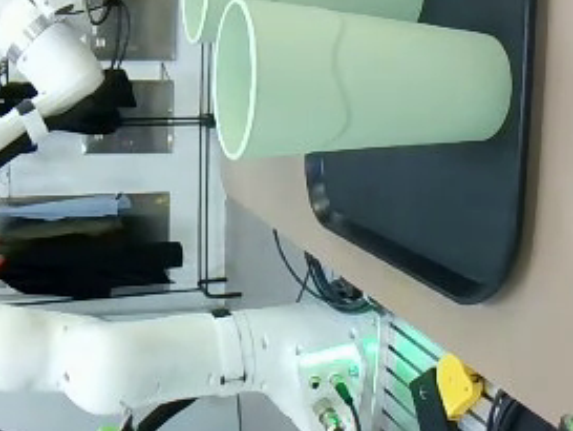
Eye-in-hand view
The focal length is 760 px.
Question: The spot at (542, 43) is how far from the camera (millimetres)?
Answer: 397 millimetres.

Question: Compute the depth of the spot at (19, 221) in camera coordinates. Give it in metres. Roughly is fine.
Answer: 3.95 metres.

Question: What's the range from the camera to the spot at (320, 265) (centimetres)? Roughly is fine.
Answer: 106 centimetres.

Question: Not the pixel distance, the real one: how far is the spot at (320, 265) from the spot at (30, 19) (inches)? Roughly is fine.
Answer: 21 inches.

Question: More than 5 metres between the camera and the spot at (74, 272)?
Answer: No.

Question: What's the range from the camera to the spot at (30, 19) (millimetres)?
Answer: 1012 millimetres.

